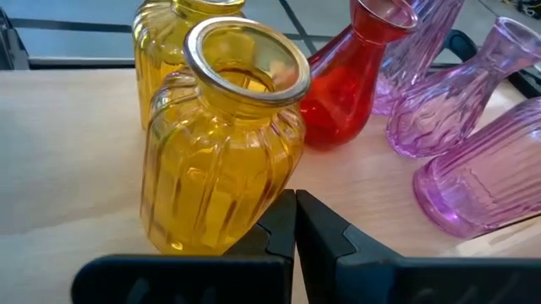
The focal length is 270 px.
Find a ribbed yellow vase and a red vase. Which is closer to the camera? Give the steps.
Ribbed yellow vase: at (221, 138), depth ≈ 9.4 cm
Red vase: at (347, 89), depth ≈ 17.7 cm
Depths: 9.4 < 17.7
Closer to the camera: ribbed yellow vase
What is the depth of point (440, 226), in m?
0.21
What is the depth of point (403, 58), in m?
0.22
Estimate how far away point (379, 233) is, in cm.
19.0
